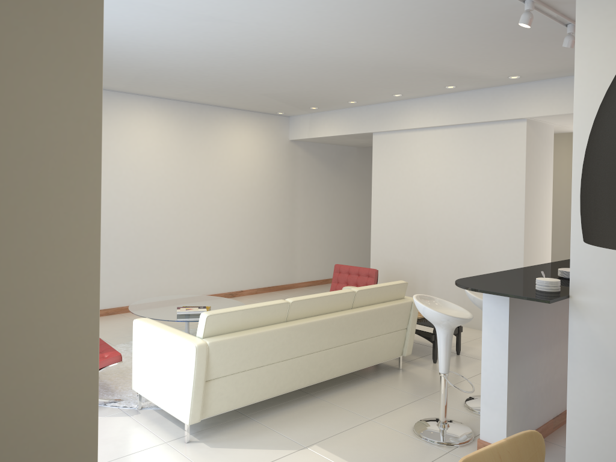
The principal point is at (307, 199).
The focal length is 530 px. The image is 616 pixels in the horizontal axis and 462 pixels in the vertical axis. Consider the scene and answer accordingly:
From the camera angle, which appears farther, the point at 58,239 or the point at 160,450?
the point at 160,450

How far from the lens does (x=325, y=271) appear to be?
10.5 meters

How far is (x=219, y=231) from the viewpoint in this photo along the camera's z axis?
29.0ft

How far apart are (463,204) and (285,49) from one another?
11.4 feet

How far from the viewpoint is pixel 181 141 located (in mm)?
8317

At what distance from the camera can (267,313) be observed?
412cm

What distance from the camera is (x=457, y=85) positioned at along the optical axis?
6780mm

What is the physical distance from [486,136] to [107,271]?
18.2ft

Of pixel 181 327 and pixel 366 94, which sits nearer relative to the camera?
pixel 181 327

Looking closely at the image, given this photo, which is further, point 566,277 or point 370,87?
point 370,87

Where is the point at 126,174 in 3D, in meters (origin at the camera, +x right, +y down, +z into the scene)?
(-2.63, -0.36, 7.71)

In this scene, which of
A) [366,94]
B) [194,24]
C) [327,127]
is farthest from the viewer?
[327,127]

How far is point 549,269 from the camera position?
4.24 metres

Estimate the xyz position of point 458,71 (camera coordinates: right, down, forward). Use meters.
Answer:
(1.71, -1.45, 6.06)

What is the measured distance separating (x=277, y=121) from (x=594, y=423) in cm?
744

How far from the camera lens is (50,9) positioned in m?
1.52

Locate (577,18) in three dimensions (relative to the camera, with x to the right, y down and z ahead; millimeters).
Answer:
(1569, -1053, 3096)

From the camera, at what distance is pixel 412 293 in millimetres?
7876

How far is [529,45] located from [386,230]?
3898 mm

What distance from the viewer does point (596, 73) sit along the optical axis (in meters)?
3.02

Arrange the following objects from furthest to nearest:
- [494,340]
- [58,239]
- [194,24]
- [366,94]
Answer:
[366,94], [194,24], [494,340], [58,239]

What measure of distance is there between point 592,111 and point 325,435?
2.83 m

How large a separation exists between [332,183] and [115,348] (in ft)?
18.7
